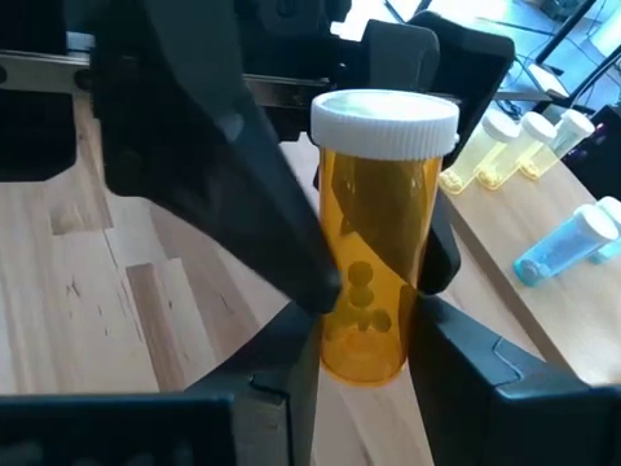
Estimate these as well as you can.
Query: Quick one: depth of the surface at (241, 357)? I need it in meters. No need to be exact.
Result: about 0.07 m
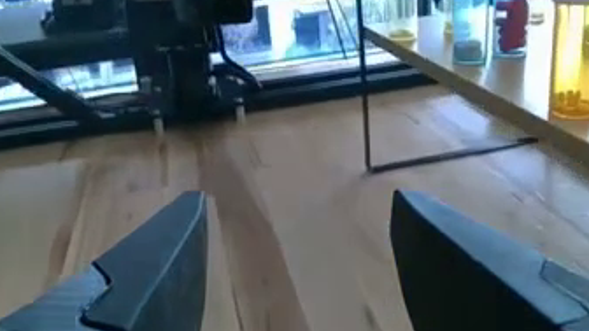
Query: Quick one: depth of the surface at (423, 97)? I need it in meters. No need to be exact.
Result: about 0.75 m
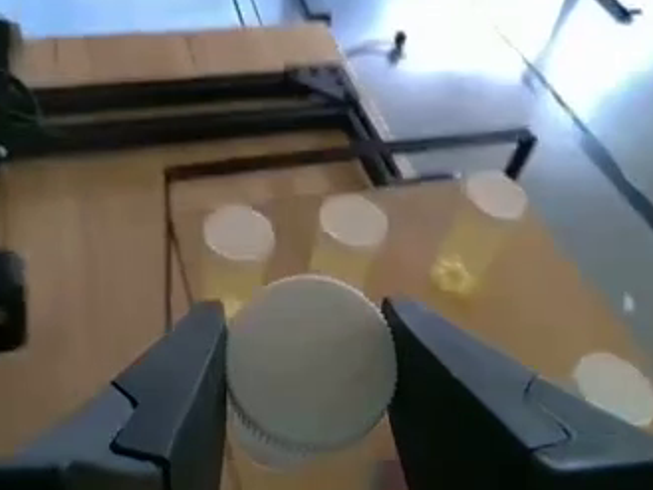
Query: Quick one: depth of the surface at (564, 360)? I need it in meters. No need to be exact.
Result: about 0.30 m
